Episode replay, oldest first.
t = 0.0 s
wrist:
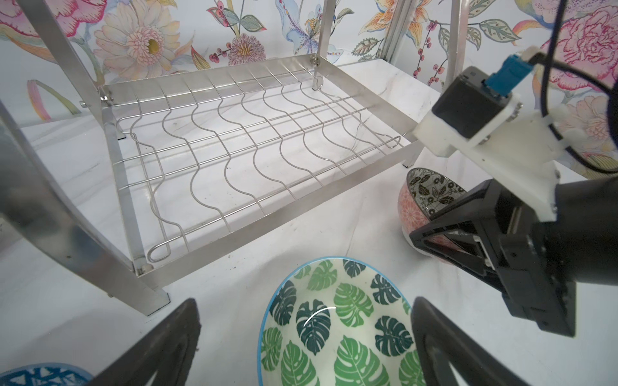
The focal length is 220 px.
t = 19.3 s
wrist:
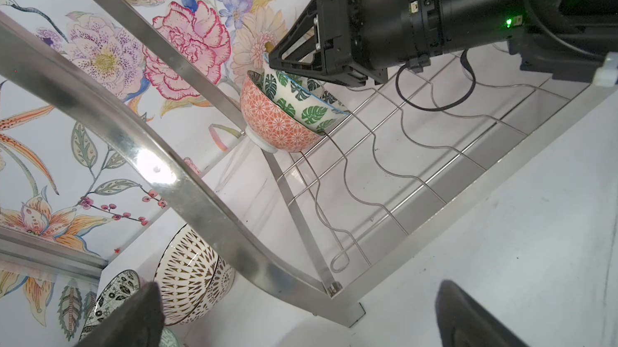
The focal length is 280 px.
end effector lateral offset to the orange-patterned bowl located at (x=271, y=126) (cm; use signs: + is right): -2.6
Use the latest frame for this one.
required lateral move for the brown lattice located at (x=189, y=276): left
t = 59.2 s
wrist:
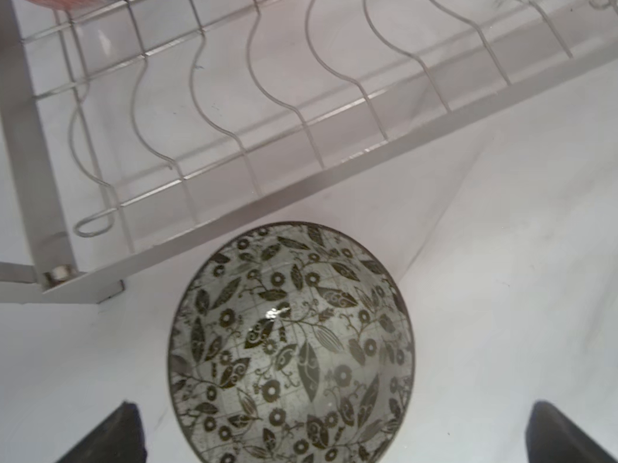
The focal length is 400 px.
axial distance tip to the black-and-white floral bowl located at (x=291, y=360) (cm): 11.0
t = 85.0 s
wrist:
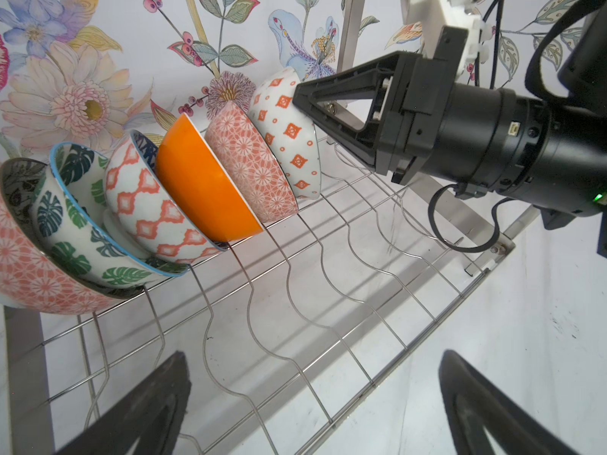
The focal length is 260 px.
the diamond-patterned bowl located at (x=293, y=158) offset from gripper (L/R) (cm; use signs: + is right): -1.6
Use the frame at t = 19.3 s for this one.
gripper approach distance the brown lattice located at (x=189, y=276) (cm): 19.6
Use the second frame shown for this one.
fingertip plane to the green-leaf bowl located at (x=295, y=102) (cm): 21.4
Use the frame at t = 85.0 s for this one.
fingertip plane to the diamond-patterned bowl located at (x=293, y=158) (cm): 15.3
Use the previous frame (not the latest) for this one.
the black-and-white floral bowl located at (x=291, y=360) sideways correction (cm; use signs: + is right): -2.5
